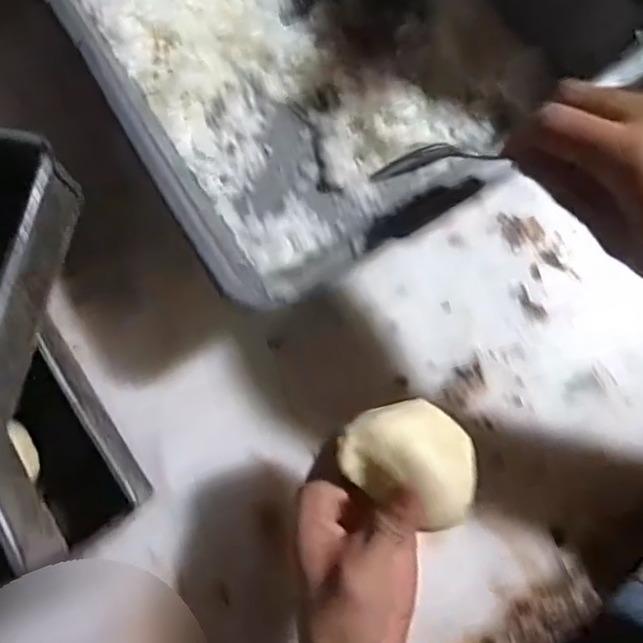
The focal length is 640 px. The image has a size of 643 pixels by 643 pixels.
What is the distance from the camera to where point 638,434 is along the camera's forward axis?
46.5 centimetres

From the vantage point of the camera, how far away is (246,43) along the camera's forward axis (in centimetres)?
46.1

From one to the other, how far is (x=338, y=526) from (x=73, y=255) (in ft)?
0.881

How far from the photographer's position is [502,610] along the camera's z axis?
448 millimetres

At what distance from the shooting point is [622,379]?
1.531ft

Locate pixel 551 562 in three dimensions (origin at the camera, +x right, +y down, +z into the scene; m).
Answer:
(0.147, 0.152, 0.448)

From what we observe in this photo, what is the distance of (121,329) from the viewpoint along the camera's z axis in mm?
469

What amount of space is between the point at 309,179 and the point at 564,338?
0.217 metres

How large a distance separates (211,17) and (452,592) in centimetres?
43.6

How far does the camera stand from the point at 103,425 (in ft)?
1.471

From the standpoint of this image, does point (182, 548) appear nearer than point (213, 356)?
Yes

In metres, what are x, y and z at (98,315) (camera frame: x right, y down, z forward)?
(-0.164, -0.006, 0.462)

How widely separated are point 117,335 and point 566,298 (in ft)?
1.074

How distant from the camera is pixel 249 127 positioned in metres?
0.473

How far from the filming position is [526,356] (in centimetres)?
46.7

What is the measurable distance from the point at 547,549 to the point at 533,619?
46mm

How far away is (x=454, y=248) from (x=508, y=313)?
0.198 feet

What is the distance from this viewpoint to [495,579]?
1.465 ft

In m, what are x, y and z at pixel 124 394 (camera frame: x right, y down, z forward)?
(-0.143, 0.050, 0.462)
